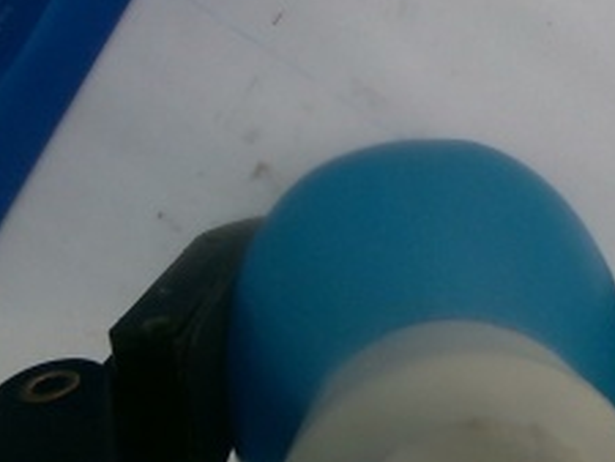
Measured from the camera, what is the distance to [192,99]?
0.242 meters

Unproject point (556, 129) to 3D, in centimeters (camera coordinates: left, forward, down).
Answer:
(-9.9, 22.4, -4.0)

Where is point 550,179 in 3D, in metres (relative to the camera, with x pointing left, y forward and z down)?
(-0.097, 0.226, -0.021)

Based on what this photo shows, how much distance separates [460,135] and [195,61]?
0.354 feet

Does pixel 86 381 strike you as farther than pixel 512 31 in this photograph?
No

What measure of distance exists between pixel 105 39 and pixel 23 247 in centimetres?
8.9

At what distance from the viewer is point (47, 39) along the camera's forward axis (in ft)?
0.693

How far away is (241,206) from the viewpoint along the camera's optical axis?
0.244 m

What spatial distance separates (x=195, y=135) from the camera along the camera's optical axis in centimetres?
24.3

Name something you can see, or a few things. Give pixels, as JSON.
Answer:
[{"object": "bottle", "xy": [433, 261]}]

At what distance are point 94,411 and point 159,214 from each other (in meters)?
0.183

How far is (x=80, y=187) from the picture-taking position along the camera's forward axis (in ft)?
0.826

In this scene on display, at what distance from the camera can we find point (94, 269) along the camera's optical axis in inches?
10.00

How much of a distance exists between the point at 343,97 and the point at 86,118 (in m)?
0.102

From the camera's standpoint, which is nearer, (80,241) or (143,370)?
(143,370)

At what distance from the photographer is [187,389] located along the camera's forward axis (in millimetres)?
80

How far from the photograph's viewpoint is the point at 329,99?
23.3 cm
